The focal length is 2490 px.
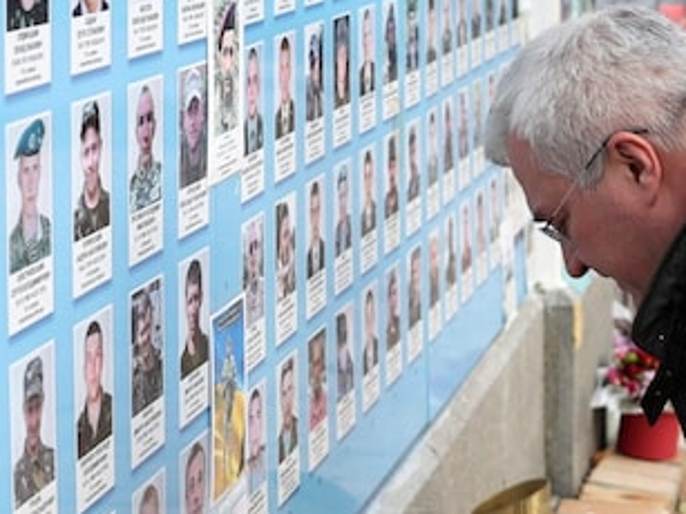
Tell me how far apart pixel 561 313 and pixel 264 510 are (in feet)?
9.55

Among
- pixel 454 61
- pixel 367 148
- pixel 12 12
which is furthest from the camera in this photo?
pixel 454 61

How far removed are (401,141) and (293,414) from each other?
3.30 feet

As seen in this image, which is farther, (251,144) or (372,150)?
(372,150)

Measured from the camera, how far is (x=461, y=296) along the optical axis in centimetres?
554

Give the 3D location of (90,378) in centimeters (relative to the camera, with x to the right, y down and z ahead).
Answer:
(-30, 14, 294)

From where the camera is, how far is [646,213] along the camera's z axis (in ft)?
8.54

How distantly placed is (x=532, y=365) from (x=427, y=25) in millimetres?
1600

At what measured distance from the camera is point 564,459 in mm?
6753

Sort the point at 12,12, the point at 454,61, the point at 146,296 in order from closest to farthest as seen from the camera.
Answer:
1. the point at 12,12
2. the point at 146,296
3. the point at 454,61

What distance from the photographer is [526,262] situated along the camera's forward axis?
259 inches

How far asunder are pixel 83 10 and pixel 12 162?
0.29 meters

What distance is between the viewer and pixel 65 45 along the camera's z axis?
2781 millimetres

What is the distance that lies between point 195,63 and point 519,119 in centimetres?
78

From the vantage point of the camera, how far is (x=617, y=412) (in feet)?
24.2

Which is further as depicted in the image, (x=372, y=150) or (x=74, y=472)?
(x=372, y=150)

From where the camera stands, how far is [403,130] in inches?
192

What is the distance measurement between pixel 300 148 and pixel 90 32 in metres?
1.19

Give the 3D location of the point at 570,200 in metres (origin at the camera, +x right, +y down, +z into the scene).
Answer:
(0.24, -0.06, 2.62)

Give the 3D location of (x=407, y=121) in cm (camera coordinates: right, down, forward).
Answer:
(13, -27, 493)

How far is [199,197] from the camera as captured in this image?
11.1 ft

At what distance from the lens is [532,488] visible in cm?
473

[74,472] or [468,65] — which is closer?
[74,472]
